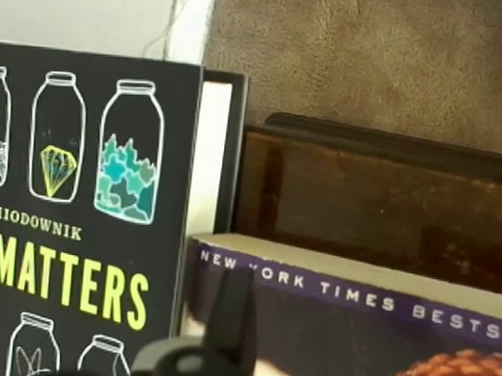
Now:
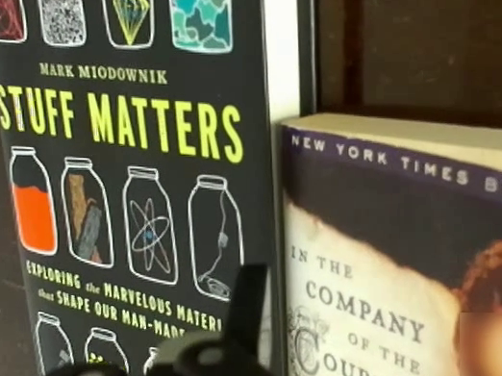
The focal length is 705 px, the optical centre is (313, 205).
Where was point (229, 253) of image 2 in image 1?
out of view
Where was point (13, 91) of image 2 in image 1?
out of view
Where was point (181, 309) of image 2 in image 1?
out of view
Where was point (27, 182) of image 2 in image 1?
out of view
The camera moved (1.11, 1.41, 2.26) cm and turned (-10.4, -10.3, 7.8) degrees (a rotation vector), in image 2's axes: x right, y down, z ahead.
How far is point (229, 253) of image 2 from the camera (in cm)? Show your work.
Same point in image 1: out of view, so can't triangulate
Depth: about 23.8 cm
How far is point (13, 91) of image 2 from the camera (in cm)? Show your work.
Same point in image 1: out of view, so can't triangulate
Depth: about 28.4 cm
